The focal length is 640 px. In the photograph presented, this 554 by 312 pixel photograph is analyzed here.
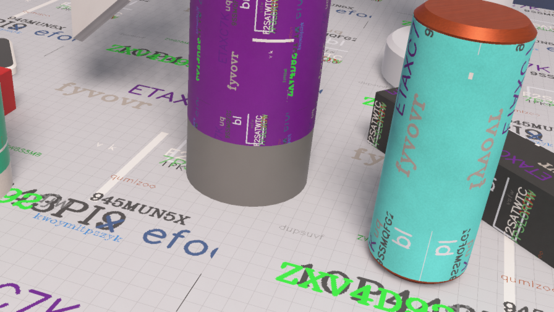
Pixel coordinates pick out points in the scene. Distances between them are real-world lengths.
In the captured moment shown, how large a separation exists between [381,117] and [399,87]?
0.139 metres

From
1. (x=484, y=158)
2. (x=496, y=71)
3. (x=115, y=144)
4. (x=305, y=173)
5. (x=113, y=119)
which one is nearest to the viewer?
(x=496, y=71)

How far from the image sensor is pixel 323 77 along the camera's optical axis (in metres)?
0.551

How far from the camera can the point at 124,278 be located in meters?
0.309

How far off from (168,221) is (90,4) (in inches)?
6.79

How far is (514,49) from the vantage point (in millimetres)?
261

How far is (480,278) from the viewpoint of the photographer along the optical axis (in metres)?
0.333

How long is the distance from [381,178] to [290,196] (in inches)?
2.92

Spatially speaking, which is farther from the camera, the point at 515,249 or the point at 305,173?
the point at 305,173

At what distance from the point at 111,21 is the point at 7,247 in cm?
35.3

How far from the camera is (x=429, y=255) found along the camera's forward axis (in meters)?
0.311

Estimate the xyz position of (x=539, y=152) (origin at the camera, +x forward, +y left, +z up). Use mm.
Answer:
(376, -154, 2)

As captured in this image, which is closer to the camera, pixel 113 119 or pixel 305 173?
pixel 305 173

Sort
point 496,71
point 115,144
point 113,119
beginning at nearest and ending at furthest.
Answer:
1. point 496,71
2. point 115,144
3. point 113,119

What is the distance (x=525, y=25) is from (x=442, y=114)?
4.9 cm

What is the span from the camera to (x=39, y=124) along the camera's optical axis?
433 mm

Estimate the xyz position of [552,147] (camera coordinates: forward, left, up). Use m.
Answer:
(0.474, -0.203, 0.007)

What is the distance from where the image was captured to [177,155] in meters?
0.414

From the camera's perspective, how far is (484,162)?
0.946ft

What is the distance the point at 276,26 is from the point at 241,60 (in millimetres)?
25

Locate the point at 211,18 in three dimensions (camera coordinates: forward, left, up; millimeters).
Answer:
(324, 33, 69)

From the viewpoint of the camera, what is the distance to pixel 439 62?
0.268 metres
